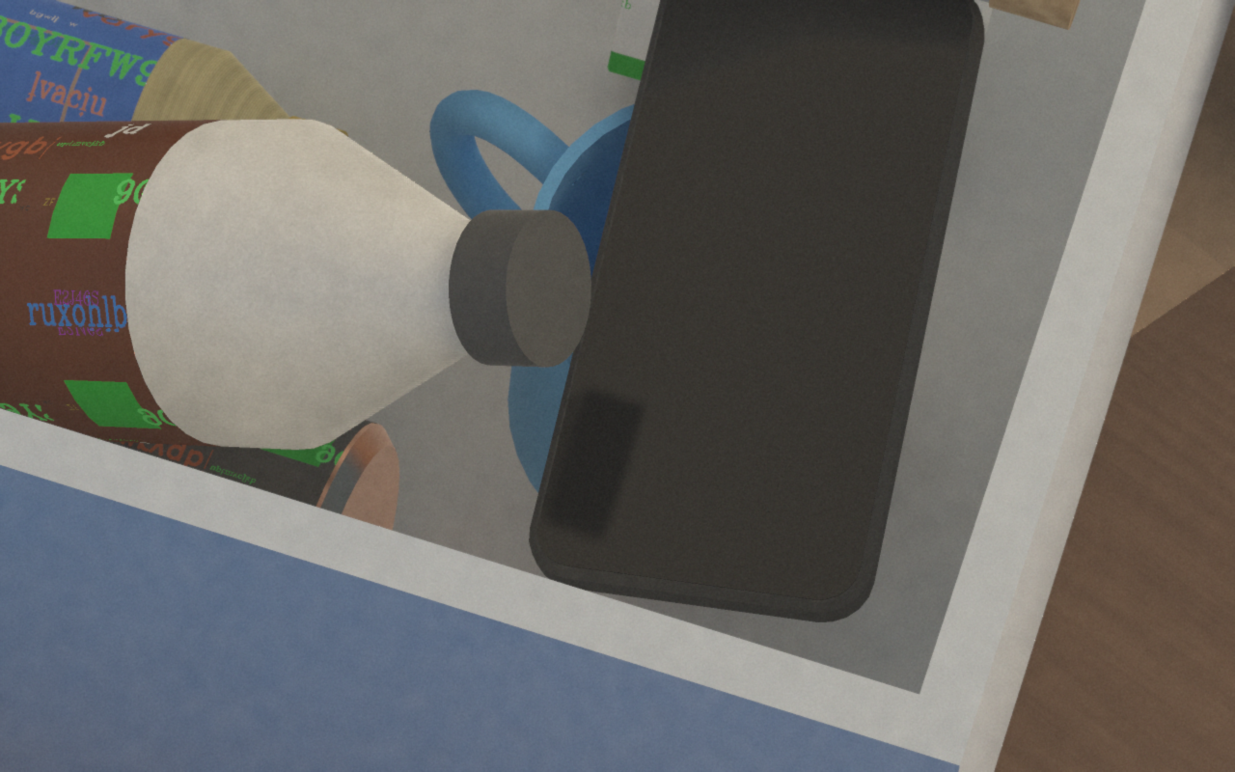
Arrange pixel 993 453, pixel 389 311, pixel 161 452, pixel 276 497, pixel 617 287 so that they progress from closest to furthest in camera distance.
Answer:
pixel 276 497 < pixel 389 311 < pixel 617 287 < pixel 161 452 < pixel 993 453

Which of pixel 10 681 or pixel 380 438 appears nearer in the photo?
pixel 10 681

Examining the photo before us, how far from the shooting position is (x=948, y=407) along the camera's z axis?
35.07 inches

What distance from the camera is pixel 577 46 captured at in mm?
938

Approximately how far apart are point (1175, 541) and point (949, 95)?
0.18 meters

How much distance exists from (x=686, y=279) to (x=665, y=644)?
0.414ft

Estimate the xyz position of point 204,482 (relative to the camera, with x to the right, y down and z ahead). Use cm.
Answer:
(-7.3, 1.7, 64.4)

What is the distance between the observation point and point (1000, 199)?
917 mm

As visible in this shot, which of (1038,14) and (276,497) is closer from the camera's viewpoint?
(276,497)

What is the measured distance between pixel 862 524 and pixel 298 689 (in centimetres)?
11.3

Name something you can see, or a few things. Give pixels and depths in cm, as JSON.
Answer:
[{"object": "bottle", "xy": [254, 282], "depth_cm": 69.5}]

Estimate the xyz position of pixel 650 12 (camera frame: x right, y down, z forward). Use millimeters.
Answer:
(8, -93, 906)

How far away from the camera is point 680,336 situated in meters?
0.73

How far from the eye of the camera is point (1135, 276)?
30.95 inches

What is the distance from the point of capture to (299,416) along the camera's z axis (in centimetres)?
71.0

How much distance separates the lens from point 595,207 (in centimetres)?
79.8

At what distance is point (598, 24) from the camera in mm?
941

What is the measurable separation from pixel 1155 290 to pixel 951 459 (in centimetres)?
7.1
